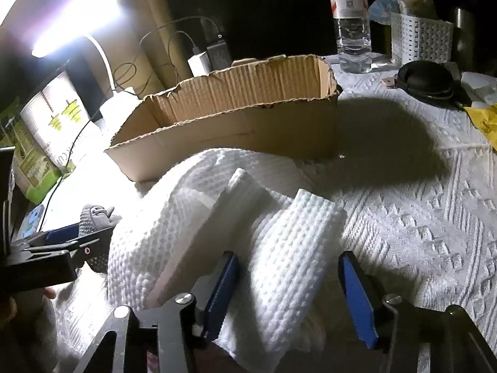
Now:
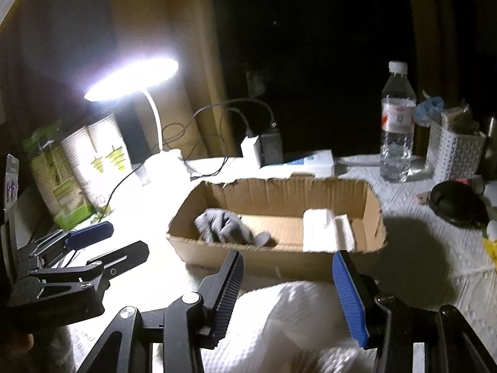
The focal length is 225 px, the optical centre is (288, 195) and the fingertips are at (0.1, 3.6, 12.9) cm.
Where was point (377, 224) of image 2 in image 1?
[328, 84]
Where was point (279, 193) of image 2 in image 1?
[224, 88]
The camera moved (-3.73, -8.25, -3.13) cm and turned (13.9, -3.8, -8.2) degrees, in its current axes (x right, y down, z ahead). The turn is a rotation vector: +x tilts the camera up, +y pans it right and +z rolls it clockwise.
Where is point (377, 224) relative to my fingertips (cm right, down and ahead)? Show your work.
Match in image 1: (328, 84)
Lens distortion: too large to triangulate
Depth ≈ 24.1 cm
Right of the camera ≈ 10.2 cm
Down from the camera ≈ 3.2 cm
From the fingertips = (right, down, depth) - fingertips = (10.2, 3.2, 24.1) - (0.1, 3.6, 12.9) = (10.1, -0.4, 11.2) cm
Would the fingertips close on that exact spot? no
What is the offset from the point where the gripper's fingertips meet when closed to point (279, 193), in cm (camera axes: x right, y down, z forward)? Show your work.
Match in image 1: (224, 88)
Lens distortion: too large to triangulate
Depth ≈ 33.2 cm
Right of the camera = (x - centre x) * depth / focal length = (279 - 288) * 33.2 / 225 = -1.3 cm
Down from the camera = (y - centre y) * depth / focal length = (193 - 195) * 33.2 / 225 = -0.3 cm
From the fingertips = (right, down, depth) - fingertips = (-1.3, -0.3, 33.2) - (0.1, 3.6, 12.9) = (-1.4, -3.9, 20.3) cm
Would the fingertips close on that exact spot? no
